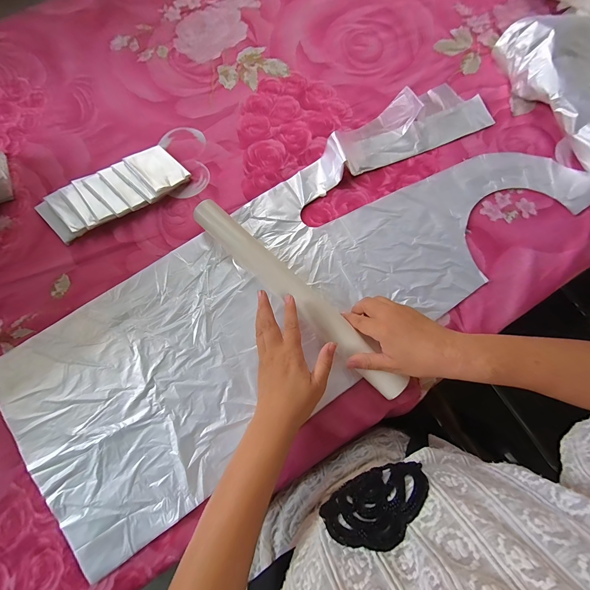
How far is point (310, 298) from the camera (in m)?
0.35
